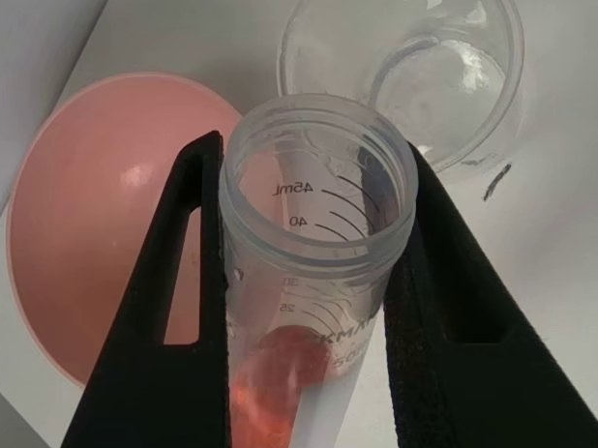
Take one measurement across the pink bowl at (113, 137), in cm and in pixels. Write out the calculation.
Actual span ≈ 13.9 cm
Edges: (25, 320), (168, 75)
Apparent span = √((168 − 25)² + (320 − 75)²) = 284 px
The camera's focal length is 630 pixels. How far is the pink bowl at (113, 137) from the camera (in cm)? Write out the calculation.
Depth = focal length × actual span / apparent span = 630 × 13.9 / 284 = 30.8 cm
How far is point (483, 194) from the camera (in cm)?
29.2
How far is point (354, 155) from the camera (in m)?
0.115
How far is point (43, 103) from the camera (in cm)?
39.0
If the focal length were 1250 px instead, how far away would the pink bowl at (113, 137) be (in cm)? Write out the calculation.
Depth = focal length × actual span / apparent span = 1250 × 13.9 / 284 = 61.2 cm
